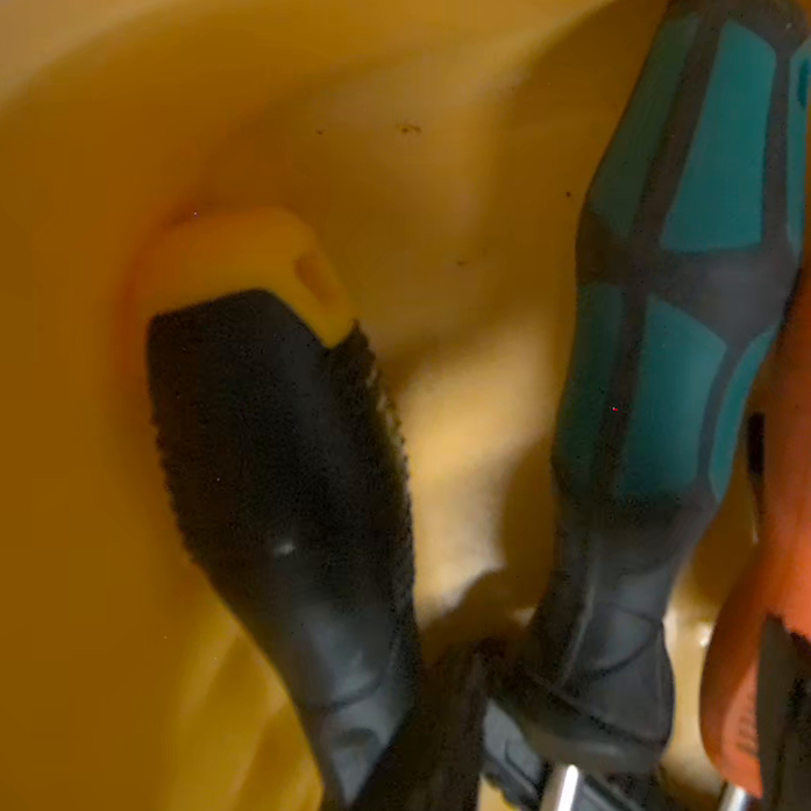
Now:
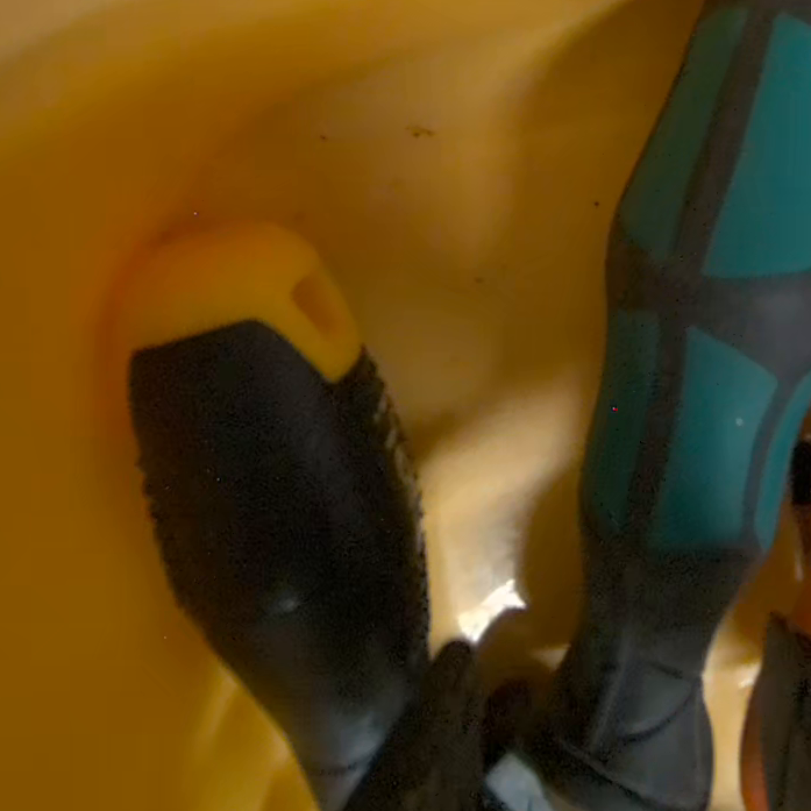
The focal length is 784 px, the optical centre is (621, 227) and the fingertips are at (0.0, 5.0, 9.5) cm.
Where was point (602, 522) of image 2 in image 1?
[572, 476]
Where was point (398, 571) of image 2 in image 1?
[386, 521]
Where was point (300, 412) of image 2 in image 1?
[300, 372]
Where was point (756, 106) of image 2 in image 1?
[707, 103]
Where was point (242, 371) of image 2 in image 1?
[249, 334]
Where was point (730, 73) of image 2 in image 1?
[684, 75]
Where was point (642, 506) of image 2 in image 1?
[607, 457]
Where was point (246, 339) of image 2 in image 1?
[253, 305]
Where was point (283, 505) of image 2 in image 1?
[282, 457]
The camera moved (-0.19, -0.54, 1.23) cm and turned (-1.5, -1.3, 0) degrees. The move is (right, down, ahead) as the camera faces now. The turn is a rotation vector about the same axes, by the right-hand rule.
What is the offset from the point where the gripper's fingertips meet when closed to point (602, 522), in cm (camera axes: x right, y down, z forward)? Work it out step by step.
Match in image 1: (572, 476)
Lens distortion: small
Without the rotation = (572, 476) rotated by (1.5, 1.3, 0) degrees = (590, 453)
Disparity in y = 453 - 522 = -69 px
Pixels from centre = 453 - 227 = 226 px
Depth = (focal length · move down - pixels from centre · move ahead) / disparity = (784 · (-0.54) - 226 · 1.23) / (-69) = (-423.36 - 277.98) / (-69) = -701.34 / (-69) = 10.2 cm
Right of the camera ≈ -0.3 cm
Down from the camera ≈ 3.6 cm
From the fingertips = (right, down, depth) - fingertips = (-0.3, 3.6, 10.2) - (0.0, 5.0, 9.5) = (-0.3, -1.4, 0.7) cm
Would closing now pinch that exact spot? maybe
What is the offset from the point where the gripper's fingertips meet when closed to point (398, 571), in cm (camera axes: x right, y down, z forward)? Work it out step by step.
Match in image 1: (386, 521)
Lens distortion: small
Without the rotation = (386, 521) rotated by (1.5, 1.3, 0) degrees = (407, 496)
Disparity in y = 496 - 571 = -75 px
Pixels from centre = 496 - 227 = 269 px
Depth = (focal length · move down - pixels from centre · move ahead) / disparity = (784 · (-0.54) - 269 · 1.23) / (-75) = (-423.36 - 330.87) / (-75) = -754.23 / (-75) = 10.1 cm
Right of the camera ≈ -2.9 cm
Down from the camera ≈ 4.2 cm
From the fingertips = (right, down, depth) - fingertips = (-2.9, 4.2, 10.1) - (0.0, 5.0, 9.5) = (-2.9, -0.8, 0.6) cm
Would closing now pinch that exact spot? maybe
